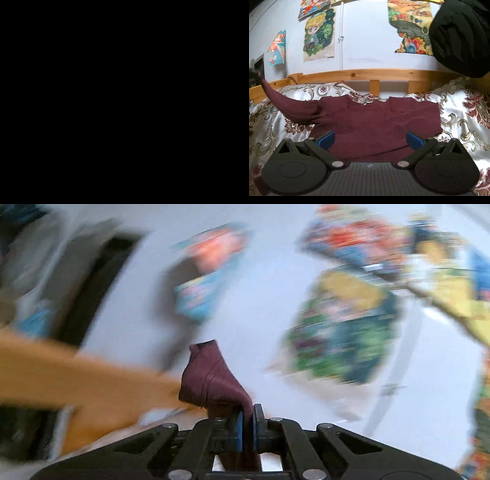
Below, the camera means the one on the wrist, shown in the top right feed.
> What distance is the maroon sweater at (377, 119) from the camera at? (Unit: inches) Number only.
14.0
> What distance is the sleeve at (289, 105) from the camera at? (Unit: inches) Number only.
14.5
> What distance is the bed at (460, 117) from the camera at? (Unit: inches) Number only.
10.5
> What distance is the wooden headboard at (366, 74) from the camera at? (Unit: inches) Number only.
21.2
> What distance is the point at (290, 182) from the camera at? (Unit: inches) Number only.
1.3
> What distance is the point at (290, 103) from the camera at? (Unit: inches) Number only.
14.8
